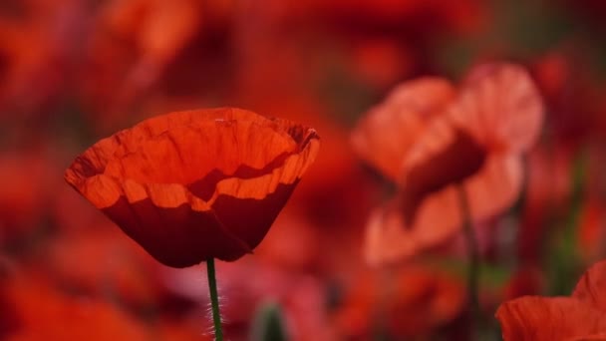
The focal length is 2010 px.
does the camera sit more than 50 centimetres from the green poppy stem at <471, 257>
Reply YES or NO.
YES

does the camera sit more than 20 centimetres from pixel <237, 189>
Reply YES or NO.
YES

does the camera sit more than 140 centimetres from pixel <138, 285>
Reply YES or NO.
NO

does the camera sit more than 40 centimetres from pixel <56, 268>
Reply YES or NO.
YES

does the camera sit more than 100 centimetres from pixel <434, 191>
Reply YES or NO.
NO

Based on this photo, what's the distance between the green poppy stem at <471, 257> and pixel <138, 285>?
About 7.5 inches.

